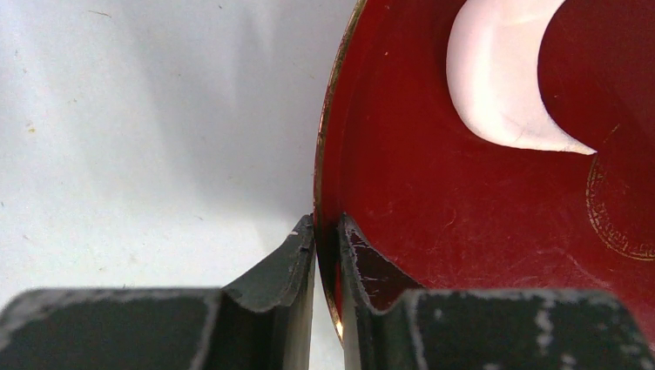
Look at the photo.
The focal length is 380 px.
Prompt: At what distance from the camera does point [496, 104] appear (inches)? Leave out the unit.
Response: 5.2

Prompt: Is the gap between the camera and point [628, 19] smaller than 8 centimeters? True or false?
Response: False.

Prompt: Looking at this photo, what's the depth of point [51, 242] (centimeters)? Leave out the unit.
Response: 15.0

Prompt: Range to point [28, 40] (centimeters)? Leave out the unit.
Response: 13.6

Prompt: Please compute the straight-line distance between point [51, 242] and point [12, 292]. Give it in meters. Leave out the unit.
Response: 0.027

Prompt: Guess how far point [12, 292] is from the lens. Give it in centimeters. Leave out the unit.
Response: 15.3

